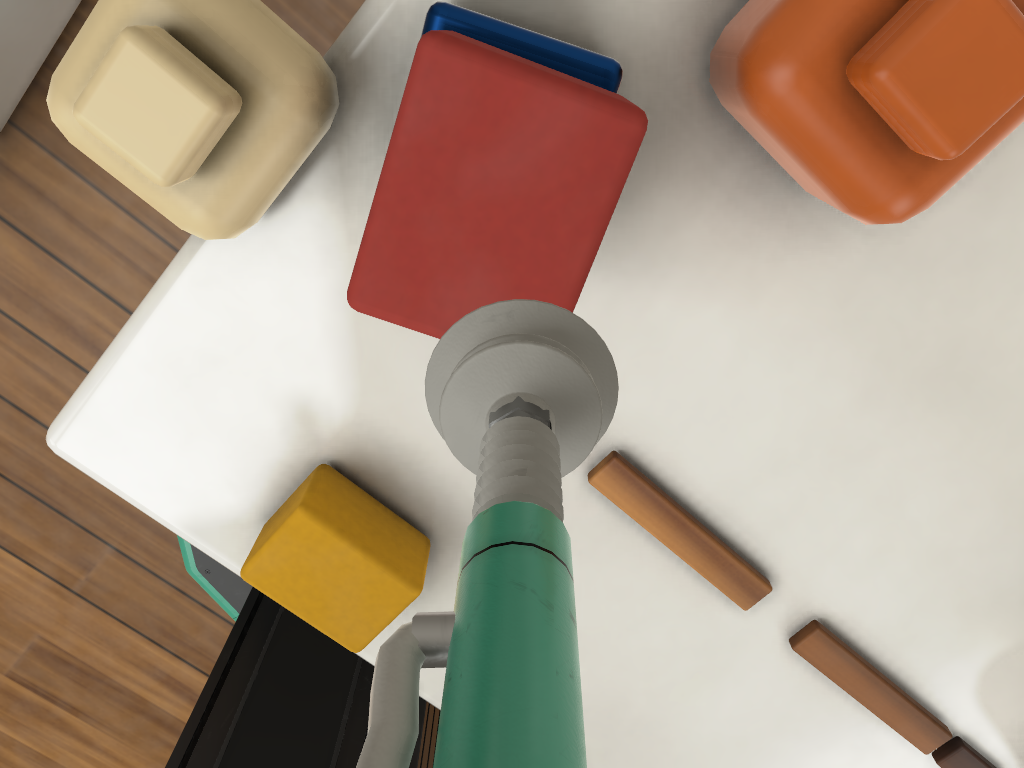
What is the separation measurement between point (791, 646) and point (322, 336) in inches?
12.99

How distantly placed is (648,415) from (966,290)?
0.558 feet

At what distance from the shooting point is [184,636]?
1.609 m

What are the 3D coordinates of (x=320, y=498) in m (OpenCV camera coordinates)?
(-0.099, 0.059, 0.423)

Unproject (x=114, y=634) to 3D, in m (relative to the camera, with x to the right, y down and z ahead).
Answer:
(-0.780, 0.492, 1.609)

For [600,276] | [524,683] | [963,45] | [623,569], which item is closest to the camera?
[524,683]

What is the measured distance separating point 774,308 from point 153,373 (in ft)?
1.069

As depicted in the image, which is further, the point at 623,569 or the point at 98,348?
the point at 98,348

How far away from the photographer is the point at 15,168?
1.255m

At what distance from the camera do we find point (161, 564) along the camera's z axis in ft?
5.060

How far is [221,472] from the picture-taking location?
0.459m

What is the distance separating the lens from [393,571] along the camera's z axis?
425mm

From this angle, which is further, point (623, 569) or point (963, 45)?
point (623, 569)

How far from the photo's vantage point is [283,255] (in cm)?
40.9

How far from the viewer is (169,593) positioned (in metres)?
1.569

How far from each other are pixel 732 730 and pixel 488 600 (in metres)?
0.485

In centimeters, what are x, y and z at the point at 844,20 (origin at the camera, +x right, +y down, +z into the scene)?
(11.5, -12.5, 28.3)

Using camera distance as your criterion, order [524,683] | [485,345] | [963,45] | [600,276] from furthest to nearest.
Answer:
1. [600,276]
2. [963,45]
3. [485,345]
4. [524,683]

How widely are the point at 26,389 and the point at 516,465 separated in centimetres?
150.7

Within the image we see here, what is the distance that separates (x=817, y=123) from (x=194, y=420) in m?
0.340

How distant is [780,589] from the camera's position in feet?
1.594

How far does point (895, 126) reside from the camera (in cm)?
28.4
